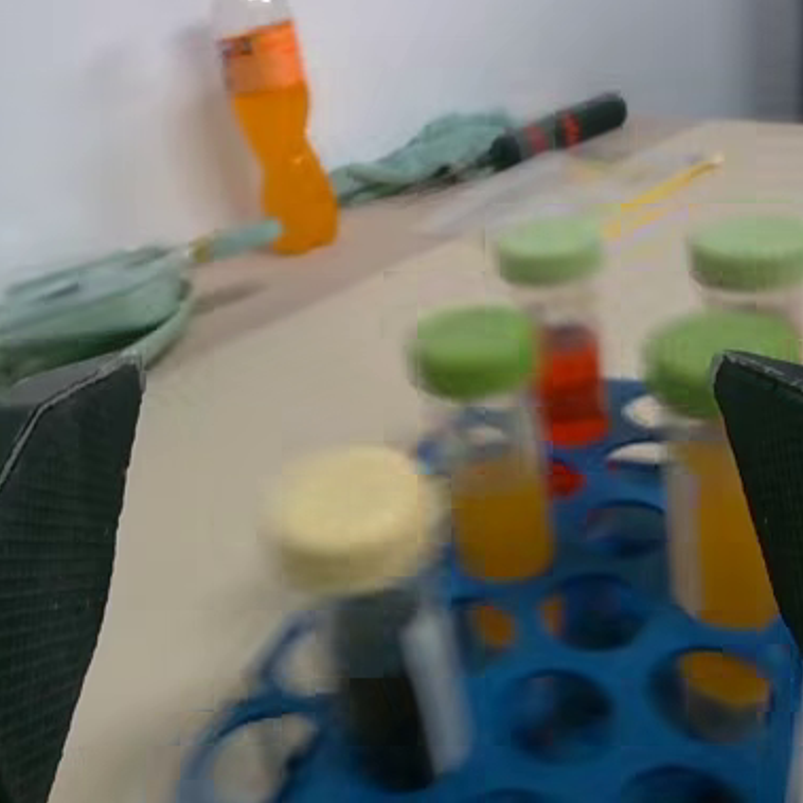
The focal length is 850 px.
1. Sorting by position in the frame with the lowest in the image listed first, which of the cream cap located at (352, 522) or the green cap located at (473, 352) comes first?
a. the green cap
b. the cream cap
b
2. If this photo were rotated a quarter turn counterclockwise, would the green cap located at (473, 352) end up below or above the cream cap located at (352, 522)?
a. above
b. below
a
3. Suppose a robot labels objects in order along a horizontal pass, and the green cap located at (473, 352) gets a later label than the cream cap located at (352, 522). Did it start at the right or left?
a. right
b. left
b
